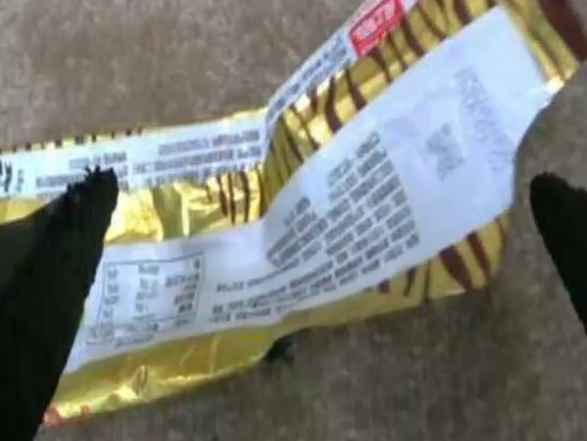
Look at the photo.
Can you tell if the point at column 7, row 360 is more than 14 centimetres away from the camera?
no

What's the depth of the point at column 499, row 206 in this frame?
Estimated at 11.6 centimetres.

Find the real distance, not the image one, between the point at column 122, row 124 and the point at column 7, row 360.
They're about 10.8 centimetres apart.

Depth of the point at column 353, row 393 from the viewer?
The point at column 353, row 393 sits about 14.2 centimetres away.

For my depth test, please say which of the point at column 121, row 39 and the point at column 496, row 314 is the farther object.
That would be the point at column 121, row 39.

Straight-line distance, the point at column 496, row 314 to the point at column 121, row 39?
I get 14.7 centimetres.

